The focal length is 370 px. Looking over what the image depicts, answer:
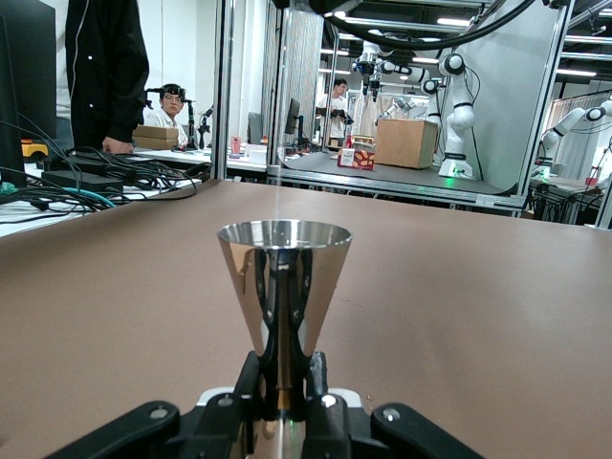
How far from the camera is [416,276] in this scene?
20.76 inches

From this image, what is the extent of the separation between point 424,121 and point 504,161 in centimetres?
73.5

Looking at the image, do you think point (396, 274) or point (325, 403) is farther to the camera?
point (396, 274)

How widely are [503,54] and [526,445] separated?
248.8 cm

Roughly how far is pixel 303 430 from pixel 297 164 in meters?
2.039

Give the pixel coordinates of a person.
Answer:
(167,107)

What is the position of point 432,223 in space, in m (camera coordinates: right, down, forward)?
(0.306, -0.025, 0.917)

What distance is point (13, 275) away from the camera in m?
0.401

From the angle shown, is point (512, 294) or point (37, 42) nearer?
point (512, 294)

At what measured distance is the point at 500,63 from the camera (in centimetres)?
220.4

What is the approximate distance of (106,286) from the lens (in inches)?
15.69

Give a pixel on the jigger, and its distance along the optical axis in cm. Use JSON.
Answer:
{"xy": [284, 288], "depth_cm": 10.8}

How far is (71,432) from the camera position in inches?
8.41

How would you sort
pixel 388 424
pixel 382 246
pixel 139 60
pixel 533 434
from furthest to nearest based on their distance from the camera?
pixel 139 60 > pixel 382 246 > pixel 533 434 > pixel 388 424

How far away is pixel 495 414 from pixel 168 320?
0.282 meters

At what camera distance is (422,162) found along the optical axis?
8.623 feet

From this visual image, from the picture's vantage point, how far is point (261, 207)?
2.907 feet

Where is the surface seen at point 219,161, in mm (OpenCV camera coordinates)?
(-288, -232, 1189)

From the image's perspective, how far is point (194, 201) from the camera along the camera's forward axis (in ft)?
2.855
